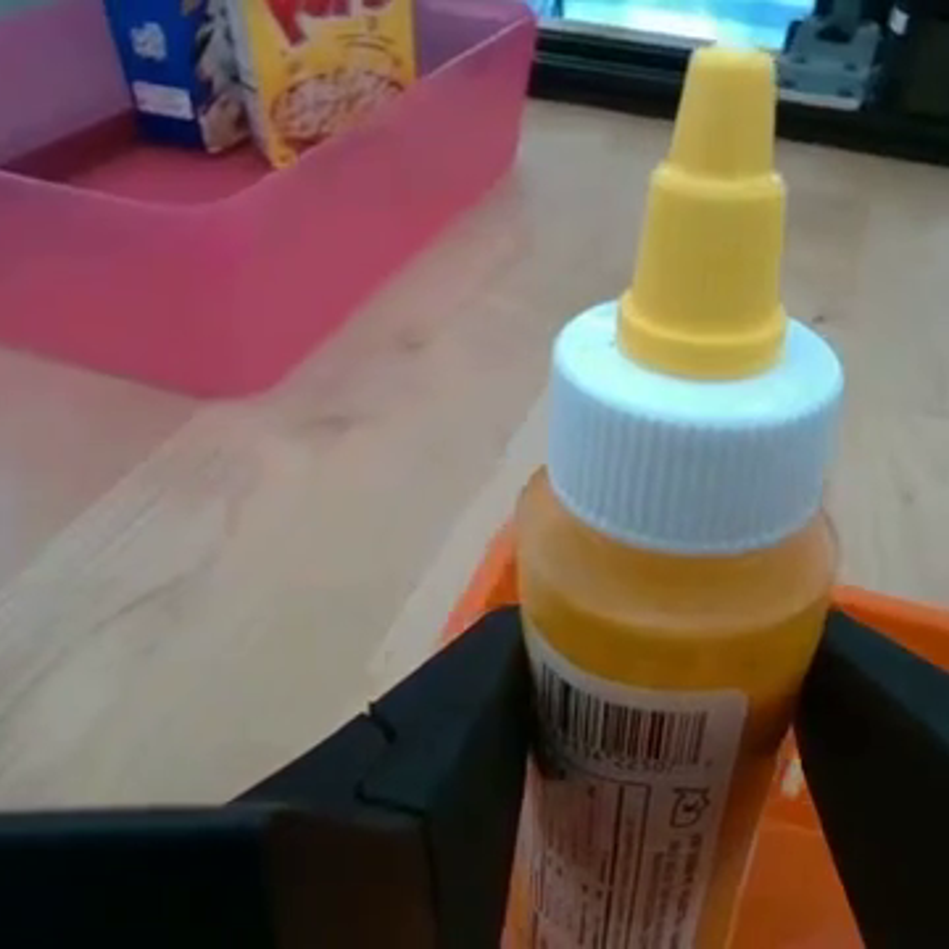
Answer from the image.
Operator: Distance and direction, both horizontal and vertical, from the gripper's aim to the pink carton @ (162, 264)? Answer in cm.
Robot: left 12.4 centimeters / up 3.2 centimeters
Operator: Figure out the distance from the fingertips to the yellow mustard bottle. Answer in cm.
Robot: 3.8 centimeters
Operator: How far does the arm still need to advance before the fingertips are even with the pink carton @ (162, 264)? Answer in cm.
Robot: 14.3 centimeters
